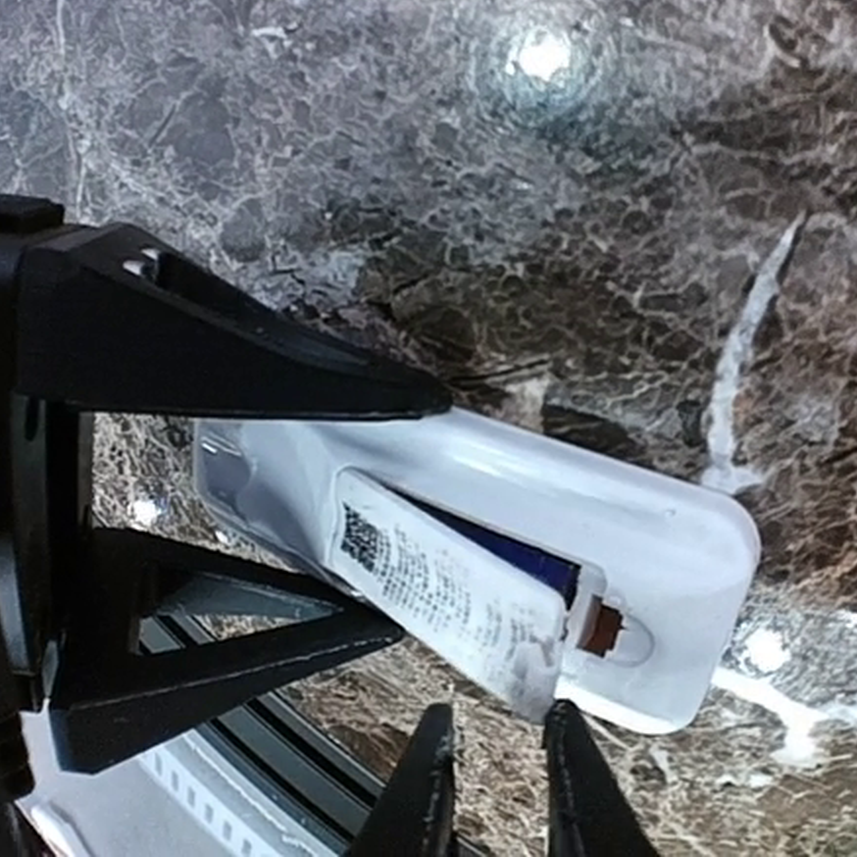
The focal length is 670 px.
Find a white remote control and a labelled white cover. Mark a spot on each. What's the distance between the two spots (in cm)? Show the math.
White remote control: pixel (555, 485), depth ~ 11.1 cm
Labelled white cover: pixel (448, 593), depth ~ 10.3 cm
Gap in the image plane ~ 2.4 cm
Depth gap = 11.1 - 10.3 = 0.8 cm
Total distance = sqrt(gap in the image plane**2 + depth gap**2) = sqrt(2.4**2 + 0.8**2) = 2.5 cm
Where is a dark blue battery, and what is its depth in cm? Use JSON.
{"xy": [514, 548], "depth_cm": 11.0}
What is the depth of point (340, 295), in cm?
14.7
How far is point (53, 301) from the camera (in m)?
0.07
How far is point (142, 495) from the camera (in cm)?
20.0
